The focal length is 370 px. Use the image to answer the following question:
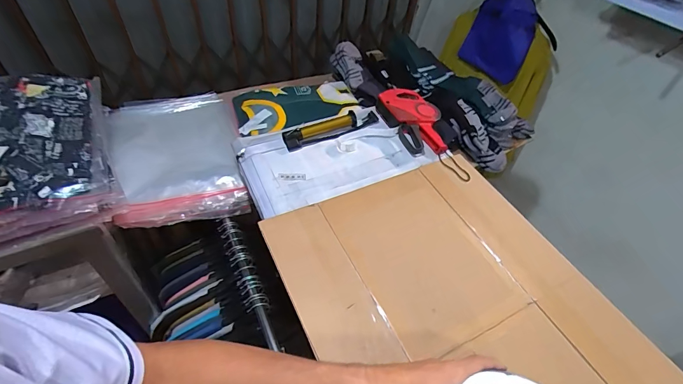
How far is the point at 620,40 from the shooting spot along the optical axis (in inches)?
54.81

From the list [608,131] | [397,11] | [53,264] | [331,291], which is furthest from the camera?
[397,11]

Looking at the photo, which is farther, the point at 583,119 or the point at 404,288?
the point at 583,119

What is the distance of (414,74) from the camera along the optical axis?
1.274 metres

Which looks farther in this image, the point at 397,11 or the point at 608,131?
the point at 397,11

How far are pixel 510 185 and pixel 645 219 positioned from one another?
1.852 ft

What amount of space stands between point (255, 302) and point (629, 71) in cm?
158.7

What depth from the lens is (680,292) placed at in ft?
4.807

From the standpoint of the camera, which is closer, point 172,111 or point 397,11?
point 172,111

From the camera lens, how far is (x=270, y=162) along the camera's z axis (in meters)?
0.839

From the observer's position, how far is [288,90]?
1.173 meters

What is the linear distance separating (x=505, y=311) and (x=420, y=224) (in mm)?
213

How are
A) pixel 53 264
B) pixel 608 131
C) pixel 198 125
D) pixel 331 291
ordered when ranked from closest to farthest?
pixel 331 291 < pixel 53 264 < pixel 198 125 < pixel 608 131

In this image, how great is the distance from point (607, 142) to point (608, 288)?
66.2cm

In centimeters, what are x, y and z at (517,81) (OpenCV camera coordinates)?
(72.2, -45.4, 149.8)

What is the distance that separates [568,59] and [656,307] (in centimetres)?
109.9

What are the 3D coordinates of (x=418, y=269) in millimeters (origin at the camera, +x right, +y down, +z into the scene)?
(140, 140, 663)

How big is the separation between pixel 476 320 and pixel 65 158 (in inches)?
29.41

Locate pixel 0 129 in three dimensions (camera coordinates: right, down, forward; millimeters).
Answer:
(-580, -107, 623)

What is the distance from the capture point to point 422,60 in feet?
4.330

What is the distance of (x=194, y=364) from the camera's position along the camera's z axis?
40.5cm

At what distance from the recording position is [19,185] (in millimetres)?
563

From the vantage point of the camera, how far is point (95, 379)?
31.1cm
